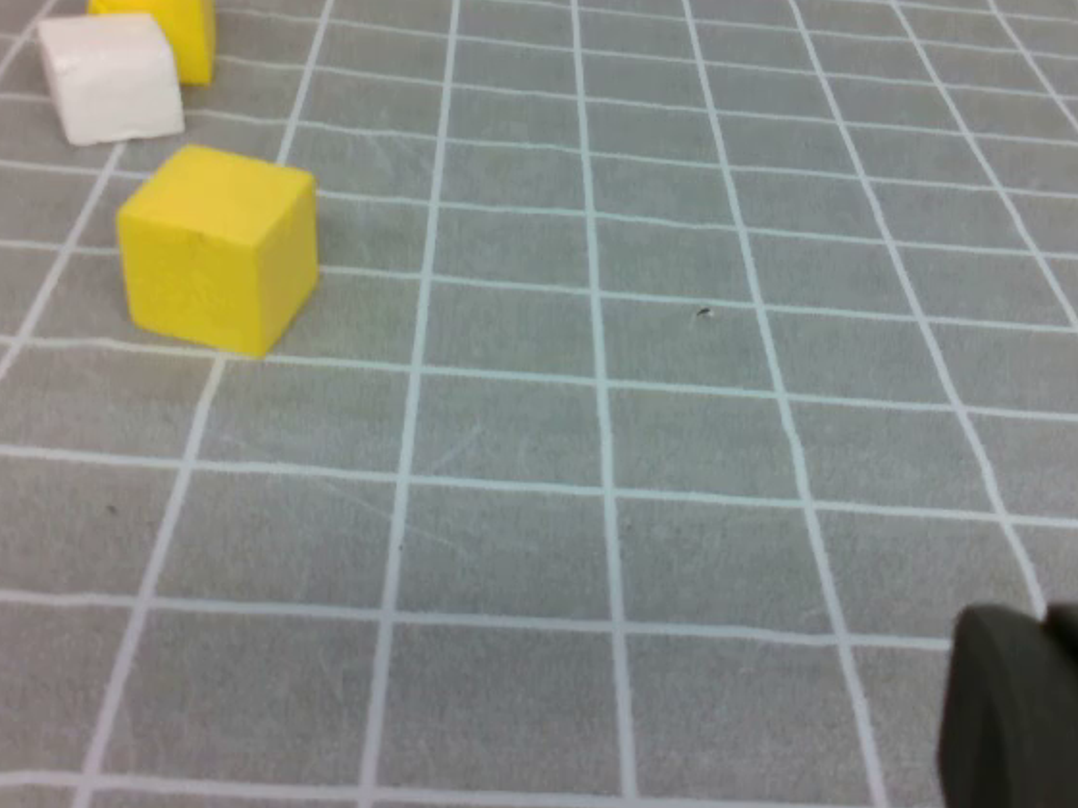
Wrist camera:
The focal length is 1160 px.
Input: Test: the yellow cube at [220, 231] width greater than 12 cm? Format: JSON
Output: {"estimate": false}
